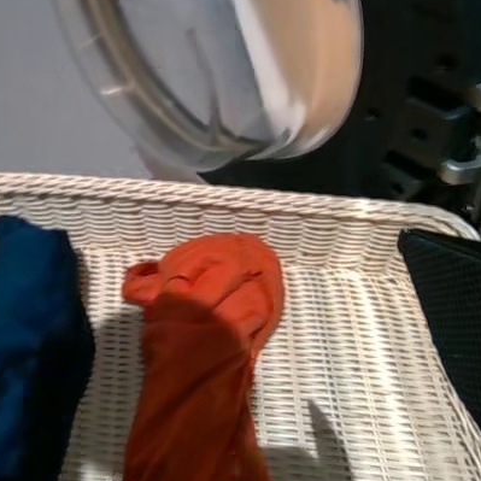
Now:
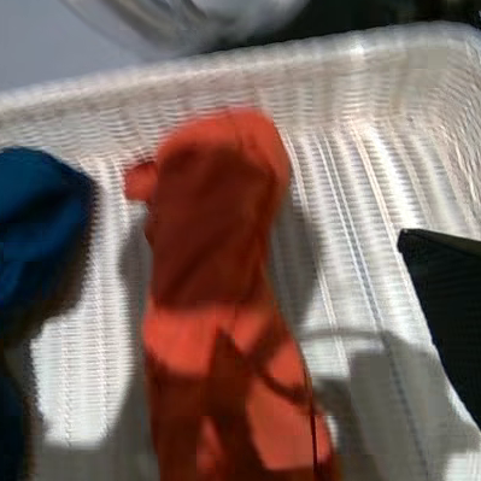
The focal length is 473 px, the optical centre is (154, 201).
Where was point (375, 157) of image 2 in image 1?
[359, 309]
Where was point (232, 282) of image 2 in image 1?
[221, 411]
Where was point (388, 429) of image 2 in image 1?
out of view
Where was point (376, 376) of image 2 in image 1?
out of view
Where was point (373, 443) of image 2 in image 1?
out of view
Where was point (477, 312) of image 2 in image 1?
on the gripper
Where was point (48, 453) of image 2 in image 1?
out of view
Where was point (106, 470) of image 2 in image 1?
out of view
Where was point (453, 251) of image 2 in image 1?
on the gripper
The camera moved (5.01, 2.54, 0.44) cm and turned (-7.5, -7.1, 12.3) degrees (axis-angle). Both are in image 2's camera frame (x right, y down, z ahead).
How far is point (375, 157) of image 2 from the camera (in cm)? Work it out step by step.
Same point in image 1: (359, 309)
Lens distortion: small
Without the rotation = (359, 309) rotated by (7.5, 7.1, -12.3) degrees = (442, 196)
Disparity in x = 442 − 375 = 67 px
Pixels from centre = 442 − 154 = 288 px
Depth = (focal length × move right − pixels from centre × move ahead) / disparity = (473 × 5.01 − 288 × 0.44) / 67 = (2369.73 − 126.72) / 67 = 2243.01 / 67 = 33.5 cm
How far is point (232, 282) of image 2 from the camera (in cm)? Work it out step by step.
Same point in image 1: (221, 411)
Lens distortion: small
Without the rotation = (221, 411) rotated by (7.5, 7.1, -12.3) degrees = (314, 321)
Disparity in x = 314 − 232 = 82 px
Pixels from centre = 314 − 154 = 160 px
Depth = (focal length × move right − pixels from centre × move ahead) / disparity = (473 × 5.01 − 160 × 0.44) / 82 = (2369.73 − 70.4) / 82 = 2299.33 / 82 = 28.0 cm
